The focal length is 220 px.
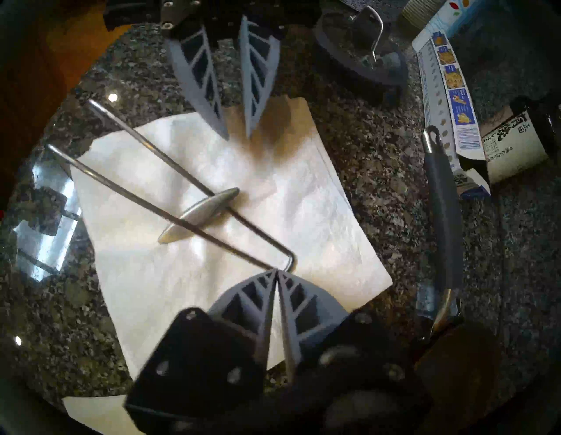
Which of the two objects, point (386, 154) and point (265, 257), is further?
point (386, 154)

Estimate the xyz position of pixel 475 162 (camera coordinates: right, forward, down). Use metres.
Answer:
(0.214, 0.195, -0.058)

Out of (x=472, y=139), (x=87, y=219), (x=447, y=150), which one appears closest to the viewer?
(x=87, y=219)

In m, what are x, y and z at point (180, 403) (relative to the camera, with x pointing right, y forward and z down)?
(-0.023, 0.042, 0.044)

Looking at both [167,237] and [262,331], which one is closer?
[262,331]

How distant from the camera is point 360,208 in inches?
8.51

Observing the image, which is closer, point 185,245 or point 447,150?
point 185,245

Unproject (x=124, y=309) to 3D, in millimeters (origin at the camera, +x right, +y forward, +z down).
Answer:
(-82, 103, 51)

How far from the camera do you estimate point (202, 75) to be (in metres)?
0.119

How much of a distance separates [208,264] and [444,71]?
0.392 metres

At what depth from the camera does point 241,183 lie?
142 millimetres

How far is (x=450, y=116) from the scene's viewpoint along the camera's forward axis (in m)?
0.229

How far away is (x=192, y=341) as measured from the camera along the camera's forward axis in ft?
0.203

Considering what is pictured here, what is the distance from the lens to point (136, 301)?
0.348ft

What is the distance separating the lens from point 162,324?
0.107 m

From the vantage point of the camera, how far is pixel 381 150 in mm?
246

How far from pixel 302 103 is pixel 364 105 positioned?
0.446ft

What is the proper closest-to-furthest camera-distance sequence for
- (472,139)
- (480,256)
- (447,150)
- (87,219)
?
(87,219) < (472,139) < (447,150) < (480,256)

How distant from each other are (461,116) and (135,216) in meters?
0.339

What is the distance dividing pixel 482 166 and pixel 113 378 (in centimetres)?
39.3

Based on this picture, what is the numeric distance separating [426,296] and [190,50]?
299mm

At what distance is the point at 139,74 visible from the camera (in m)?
0.194

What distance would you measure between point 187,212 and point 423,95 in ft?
1.284
